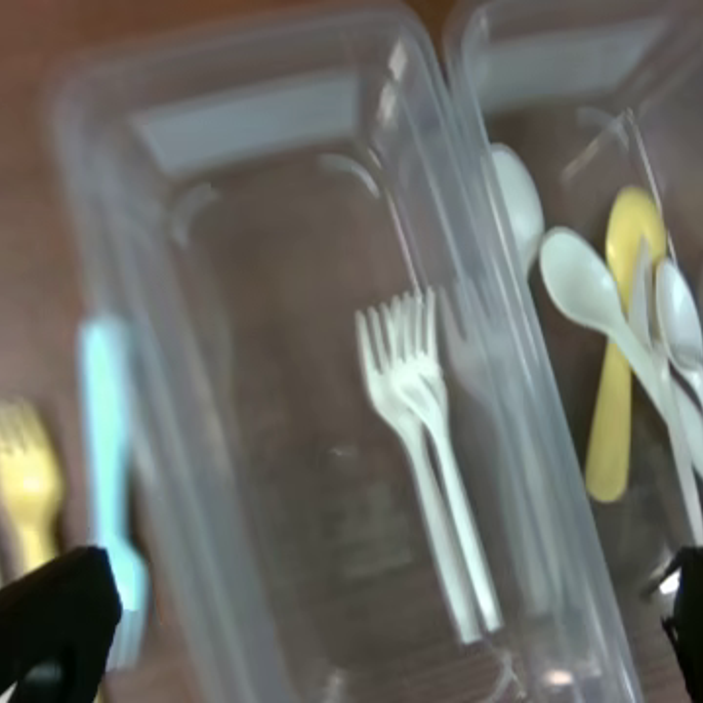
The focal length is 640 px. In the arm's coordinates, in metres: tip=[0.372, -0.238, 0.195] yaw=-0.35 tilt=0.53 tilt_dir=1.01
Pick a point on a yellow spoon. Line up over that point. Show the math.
Yellow spoon: at (635, 223)
Spot straight below the gripper: (343, 448)
Error right in the image ≈ 0.148 m
Error up in the image ≈ 0.115 m
Image right, in the arm's axes = (cos(yaw), sin(yaw)) = (cos(-0.35), sin(-0.35)) = (0.939, -0.343)
Image up, in the arm's axes = (-sin(yaw), cos(yaw)) = (0.343, 0.939)
Move = error right · image right + error up · image up = 0.148 · (0.939, -0.343) + 0.115 · (0.343, 0.939) = (0.178, 0.057) m
New position = tip + move = (0.372, -0.238) + (0.178, 0.057) = (0.550, -0.181) m
Length of the move = √(0.178² + 0.057²) = 0.187 m
Lined up before the move (within 0.02 m)? 0.187 ≥ 0.02, so no
